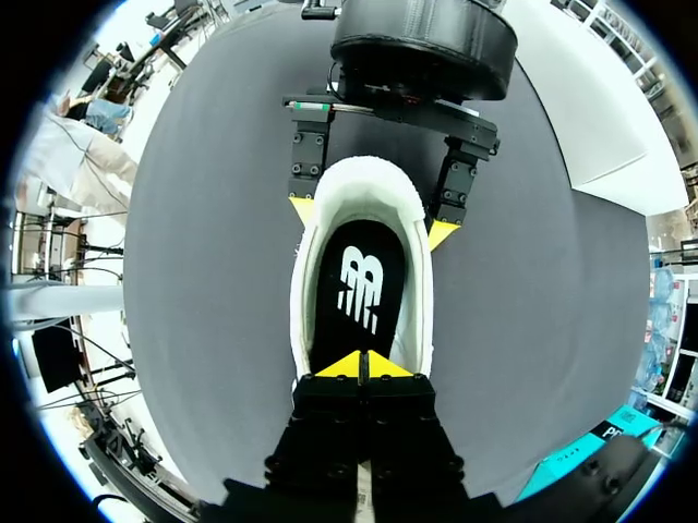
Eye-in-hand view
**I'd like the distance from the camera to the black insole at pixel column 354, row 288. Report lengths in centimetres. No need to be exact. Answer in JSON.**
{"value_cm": 16}

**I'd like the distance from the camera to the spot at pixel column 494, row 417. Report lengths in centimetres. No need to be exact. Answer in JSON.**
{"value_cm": 18}

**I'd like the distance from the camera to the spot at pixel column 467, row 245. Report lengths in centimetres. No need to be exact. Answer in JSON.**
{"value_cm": 19}

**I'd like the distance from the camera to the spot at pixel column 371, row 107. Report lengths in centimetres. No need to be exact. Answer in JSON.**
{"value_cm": 11}

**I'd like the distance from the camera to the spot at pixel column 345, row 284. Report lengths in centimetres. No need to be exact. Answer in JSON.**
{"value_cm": 16}

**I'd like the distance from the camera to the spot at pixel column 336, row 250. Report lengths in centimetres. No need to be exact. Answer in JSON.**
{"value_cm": 16}

